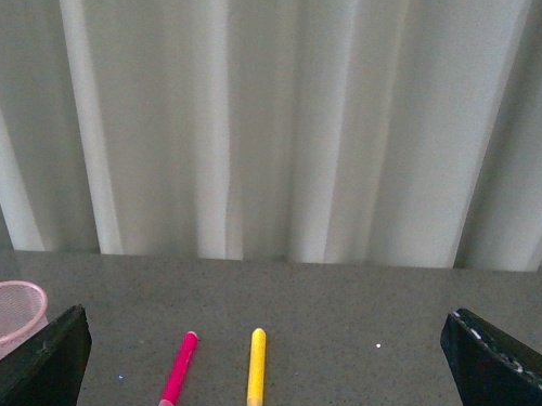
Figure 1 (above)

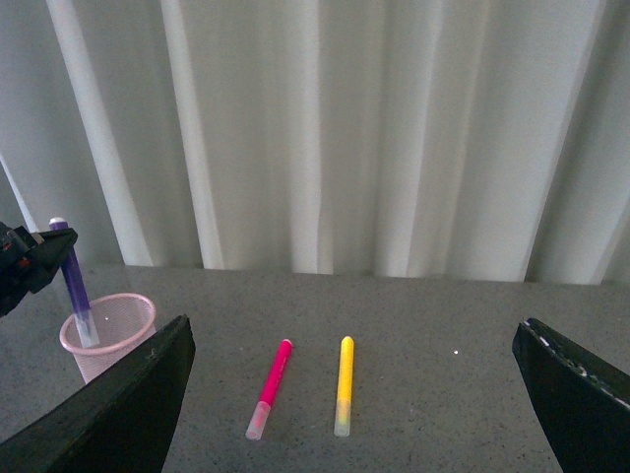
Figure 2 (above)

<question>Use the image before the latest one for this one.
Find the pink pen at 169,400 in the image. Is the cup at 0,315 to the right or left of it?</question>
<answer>left</answer>
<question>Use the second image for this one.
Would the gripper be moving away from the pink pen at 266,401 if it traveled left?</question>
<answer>No</answer>
